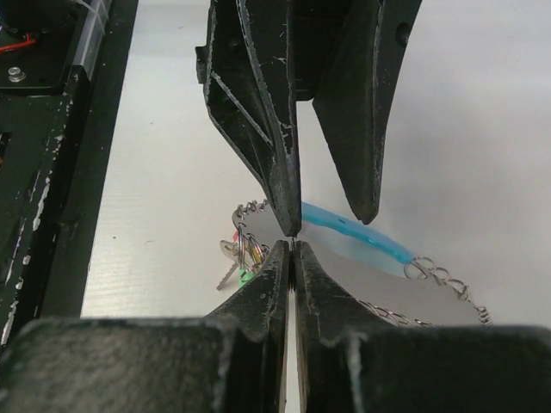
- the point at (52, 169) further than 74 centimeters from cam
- No
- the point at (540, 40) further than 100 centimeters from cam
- No
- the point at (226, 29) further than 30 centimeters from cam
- No
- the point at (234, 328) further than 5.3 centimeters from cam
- No
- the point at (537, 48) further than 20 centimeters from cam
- Yes
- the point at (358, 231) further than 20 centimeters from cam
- Yes
